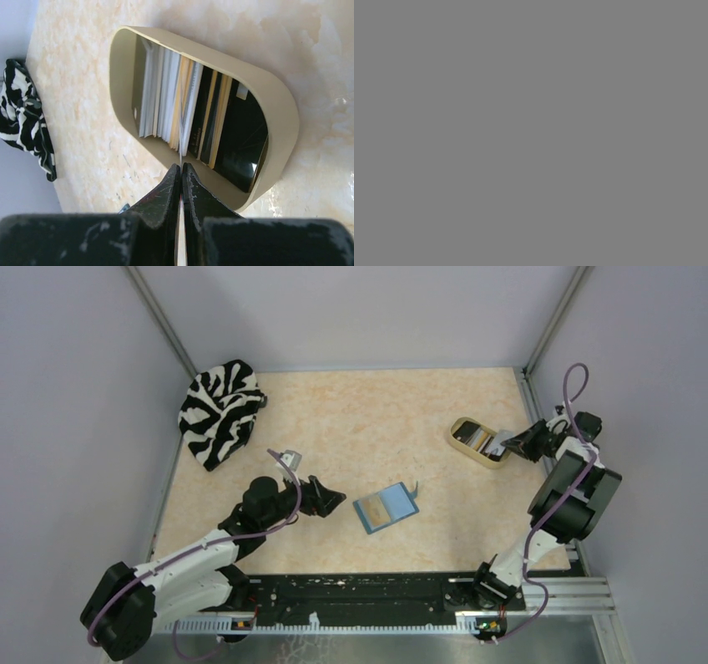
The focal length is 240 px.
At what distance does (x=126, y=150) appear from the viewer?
0.367 m

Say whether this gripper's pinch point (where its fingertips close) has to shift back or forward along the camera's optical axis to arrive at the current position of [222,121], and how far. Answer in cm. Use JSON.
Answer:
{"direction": "forward", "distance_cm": 3.0}

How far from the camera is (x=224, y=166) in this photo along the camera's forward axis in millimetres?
191

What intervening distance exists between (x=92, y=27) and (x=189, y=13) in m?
0.212

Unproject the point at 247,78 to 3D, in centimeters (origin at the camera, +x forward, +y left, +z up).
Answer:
(13.0, -3.9, 3.0)

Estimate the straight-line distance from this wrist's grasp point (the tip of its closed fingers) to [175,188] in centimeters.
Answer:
4.7

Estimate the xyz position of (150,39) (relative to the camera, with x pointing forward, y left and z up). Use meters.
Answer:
(0.185, 0.020, 0.072)

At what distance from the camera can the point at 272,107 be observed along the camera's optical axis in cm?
12.5

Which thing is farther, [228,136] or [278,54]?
[228,136]

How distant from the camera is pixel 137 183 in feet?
1.196

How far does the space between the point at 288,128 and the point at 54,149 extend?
801 millimetres

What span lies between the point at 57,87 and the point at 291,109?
570 millimetres

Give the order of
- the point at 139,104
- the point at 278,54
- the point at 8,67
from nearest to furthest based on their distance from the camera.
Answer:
the point at 278,54 < the point at 139,104 < the point at 8,67

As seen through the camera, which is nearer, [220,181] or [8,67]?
[220,181]

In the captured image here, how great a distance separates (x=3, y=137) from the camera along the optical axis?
80.2cm

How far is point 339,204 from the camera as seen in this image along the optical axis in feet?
0.476

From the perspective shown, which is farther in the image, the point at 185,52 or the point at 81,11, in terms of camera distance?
the point at 81,11

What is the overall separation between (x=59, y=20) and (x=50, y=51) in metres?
0.113

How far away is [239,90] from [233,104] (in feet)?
0.038

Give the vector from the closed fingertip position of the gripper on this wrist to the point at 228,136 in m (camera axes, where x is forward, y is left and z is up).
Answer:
(0.033, -0.036, 0.019)

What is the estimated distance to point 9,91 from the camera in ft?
2.593

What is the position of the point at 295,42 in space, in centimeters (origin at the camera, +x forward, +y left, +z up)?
(14.3, -7.3, 5.5)

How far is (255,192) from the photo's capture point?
0.144 m

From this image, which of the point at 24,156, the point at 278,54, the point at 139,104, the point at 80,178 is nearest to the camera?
the point at 278,54

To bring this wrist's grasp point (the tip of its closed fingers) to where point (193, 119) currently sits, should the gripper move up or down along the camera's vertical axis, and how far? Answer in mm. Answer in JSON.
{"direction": "up", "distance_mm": 33}

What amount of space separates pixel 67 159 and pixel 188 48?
0.607 meters

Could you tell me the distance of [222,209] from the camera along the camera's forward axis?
0.080 m
